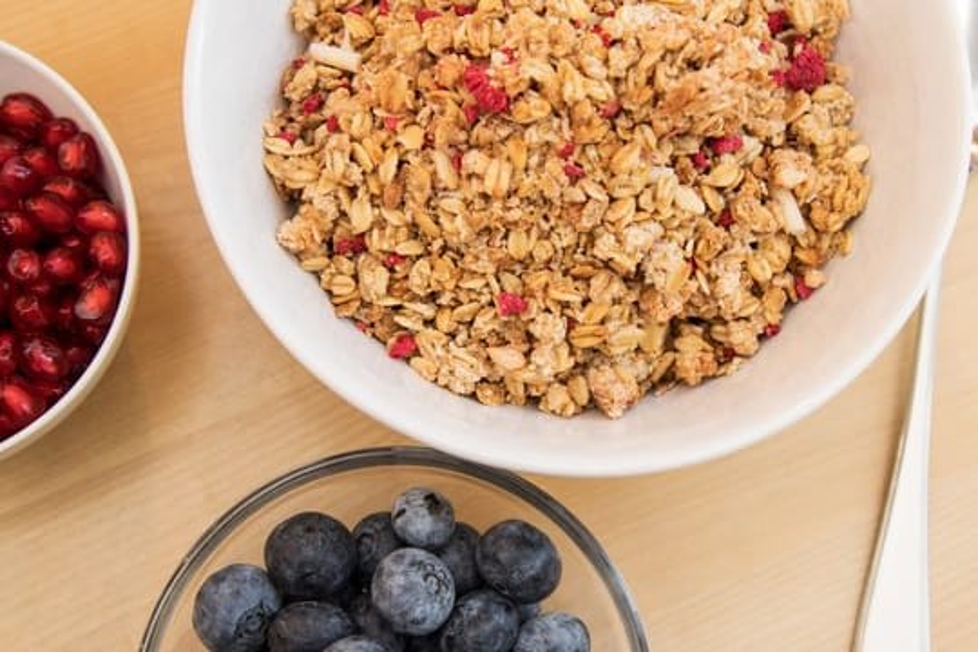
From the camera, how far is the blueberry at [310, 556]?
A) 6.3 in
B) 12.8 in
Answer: B
